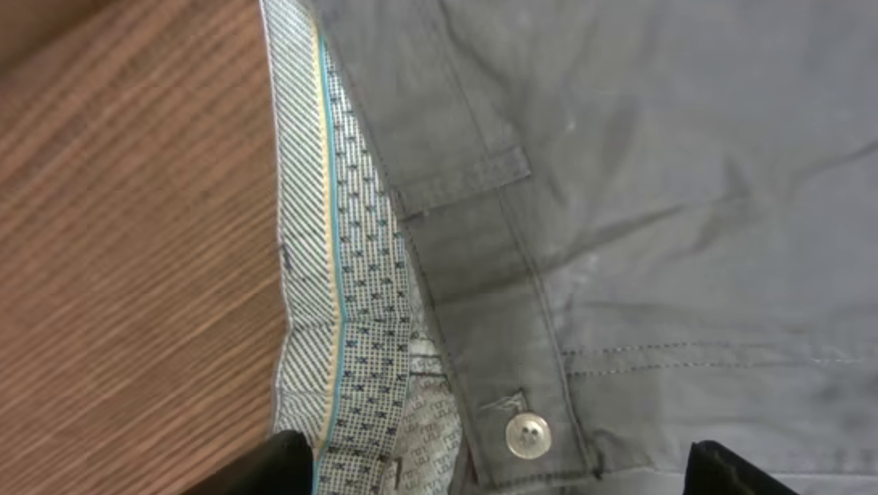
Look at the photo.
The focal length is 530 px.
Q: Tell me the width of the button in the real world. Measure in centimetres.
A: 1.7
